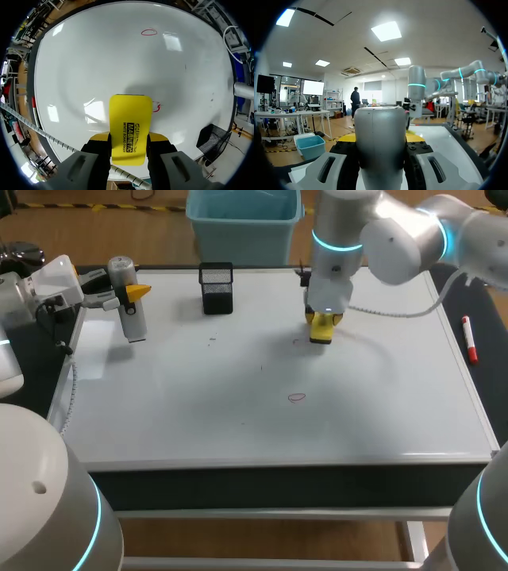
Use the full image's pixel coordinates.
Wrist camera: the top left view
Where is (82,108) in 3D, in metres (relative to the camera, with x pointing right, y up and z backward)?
(-0.095, -0.024, -0.152)

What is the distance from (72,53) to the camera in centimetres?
13.9

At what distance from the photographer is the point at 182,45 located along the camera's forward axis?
141 millimetres

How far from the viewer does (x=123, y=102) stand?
8.9cm

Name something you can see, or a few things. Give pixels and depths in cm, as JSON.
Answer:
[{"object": "yellow eraser", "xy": [130, 123], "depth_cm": 8.8}]

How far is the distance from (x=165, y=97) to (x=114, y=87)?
3.85 inches

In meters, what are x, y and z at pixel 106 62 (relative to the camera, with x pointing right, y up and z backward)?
(-0.043, 0.064, -0.144)

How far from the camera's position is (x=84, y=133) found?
0.516 feet

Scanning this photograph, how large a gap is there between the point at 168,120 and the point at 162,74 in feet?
0.310

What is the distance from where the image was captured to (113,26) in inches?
5.30

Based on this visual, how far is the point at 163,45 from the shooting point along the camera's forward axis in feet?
0.464

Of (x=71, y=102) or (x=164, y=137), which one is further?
(x=71, y=102)

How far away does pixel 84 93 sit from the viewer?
149mm

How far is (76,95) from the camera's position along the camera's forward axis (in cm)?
14.9

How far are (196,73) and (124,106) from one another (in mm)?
194

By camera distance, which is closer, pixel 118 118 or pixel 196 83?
pixel 118 118

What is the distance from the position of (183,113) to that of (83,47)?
26.7 cm
